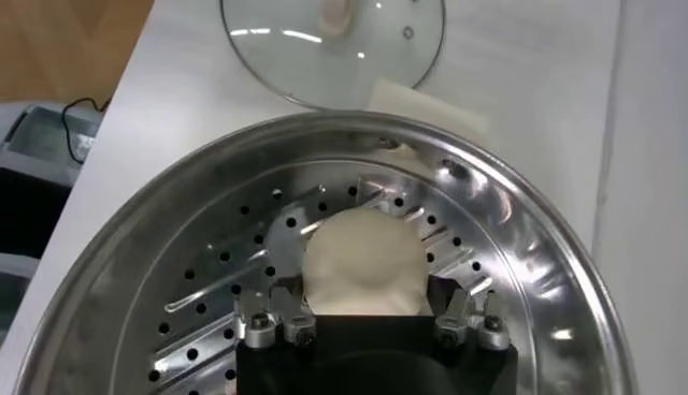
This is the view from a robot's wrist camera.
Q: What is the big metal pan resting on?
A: A white tabletop
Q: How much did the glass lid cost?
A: I can't tell the lid's price from the photo.
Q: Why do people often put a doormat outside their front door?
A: To wipe dirt off shoes
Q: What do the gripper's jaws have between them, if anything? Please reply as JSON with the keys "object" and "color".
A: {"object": "round bun-like item", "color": "cream"}
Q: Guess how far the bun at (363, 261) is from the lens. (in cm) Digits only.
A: 23.1
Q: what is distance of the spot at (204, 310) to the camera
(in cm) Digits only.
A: 23.4
